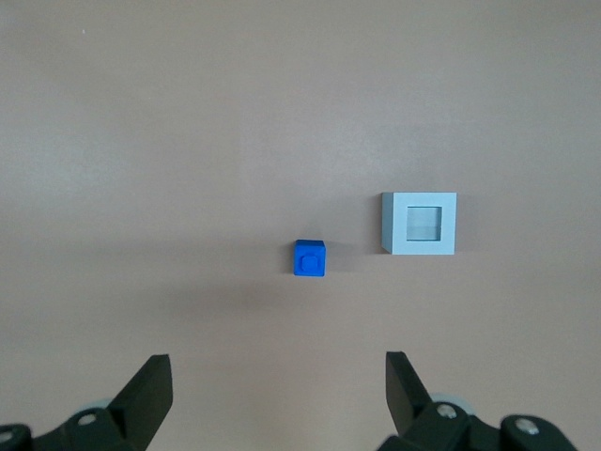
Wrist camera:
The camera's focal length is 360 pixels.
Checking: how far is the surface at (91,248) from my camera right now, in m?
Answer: 0.609
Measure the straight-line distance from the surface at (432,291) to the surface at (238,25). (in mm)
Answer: 537
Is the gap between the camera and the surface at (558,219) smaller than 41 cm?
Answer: Nope.
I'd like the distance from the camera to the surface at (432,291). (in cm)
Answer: 60.9
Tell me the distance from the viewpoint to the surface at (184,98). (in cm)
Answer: 58.4
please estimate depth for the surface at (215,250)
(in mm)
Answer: 608
